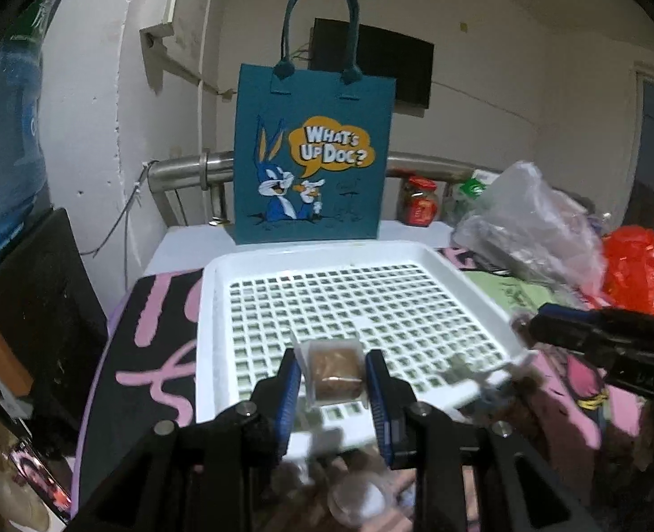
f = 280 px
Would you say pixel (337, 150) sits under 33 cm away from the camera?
no
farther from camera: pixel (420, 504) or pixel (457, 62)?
pixel (457, 62)
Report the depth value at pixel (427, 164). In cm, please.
around 58.8 cm
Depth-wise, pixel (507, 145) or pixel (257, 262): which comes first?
pixel (257, 262)
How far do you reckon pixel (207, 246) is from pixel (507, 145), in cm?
around 239.7 cm
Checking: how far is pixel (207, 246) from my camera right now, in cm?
around 43.4 cm
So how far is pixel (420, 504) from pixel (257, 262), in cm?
around 32.6 cm
